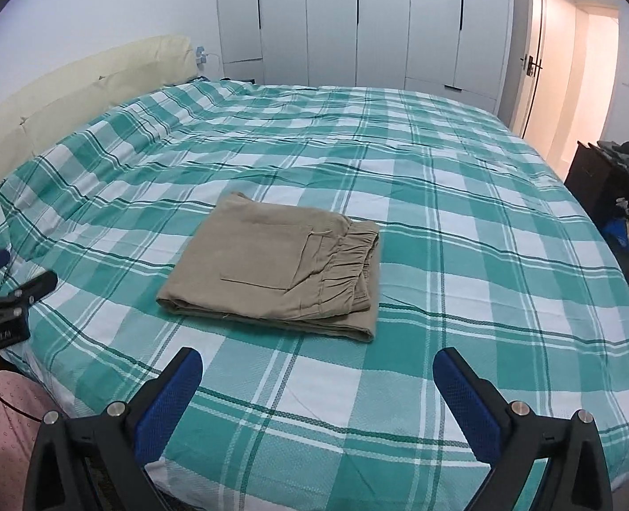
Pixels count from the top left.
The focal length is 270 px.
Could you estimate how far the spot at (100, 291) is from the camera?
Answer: 377mm
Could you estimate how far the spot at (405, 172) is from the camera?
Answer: 593mm
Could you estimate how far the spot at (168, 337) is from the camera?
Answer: 319mm
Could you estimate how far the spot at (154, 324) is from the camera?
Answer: 334mm
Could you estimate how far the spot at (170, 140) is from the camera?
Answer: 823mm
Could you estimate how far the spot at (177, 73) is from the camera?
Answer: 1222mm
